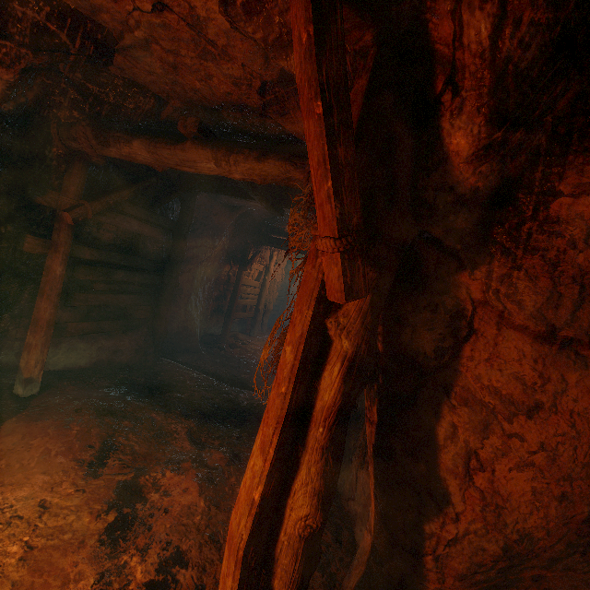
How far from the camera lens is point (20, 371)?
14.5 feet

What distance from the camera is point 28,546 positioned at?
2514 millimetres

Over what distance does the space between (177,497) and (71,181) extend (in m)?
4.48

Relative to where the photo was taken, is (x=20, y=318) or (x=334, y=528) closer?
(x=334, y=528)

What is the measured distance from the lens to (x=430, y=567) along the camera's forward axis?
79.9 inches

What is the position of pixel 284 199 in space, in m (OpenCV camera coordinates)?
(-0.21, -1.91, 5.92)

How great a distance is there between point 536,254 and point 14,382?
6767 mm

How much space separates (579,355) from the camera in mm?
1627

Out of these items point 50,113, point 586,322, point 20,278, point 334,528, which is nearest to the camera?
point 586,322

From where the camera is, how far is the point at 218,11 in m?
2.29

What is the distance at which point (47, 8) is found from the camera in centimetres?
267

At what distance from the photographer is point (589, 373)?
162 centimetres

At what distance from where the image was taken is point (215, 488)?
3422 millimetres

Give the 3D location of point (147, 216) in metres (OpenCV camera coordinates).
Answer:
(-3.00, -1.60, 5.98)

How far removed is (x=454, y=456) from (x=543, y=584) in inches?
43.7

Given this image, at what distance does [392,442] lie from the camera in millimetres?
2166

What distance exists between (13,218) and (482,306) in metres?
5.65

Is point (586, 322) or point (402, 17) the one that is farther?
point (586, 322)

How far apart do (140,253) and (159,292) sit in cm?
106

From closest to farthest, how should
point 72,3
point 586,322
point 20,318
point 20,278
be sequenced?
point 586,322
point 72,3
point 20,278
point 20,318

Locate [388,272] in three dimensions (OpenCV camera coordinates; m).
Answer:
(0.52, -0.12, 1.63)

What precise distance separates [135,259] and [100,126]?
270 centimetres

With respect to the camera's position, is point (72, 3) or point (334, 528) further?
point (334, 528)
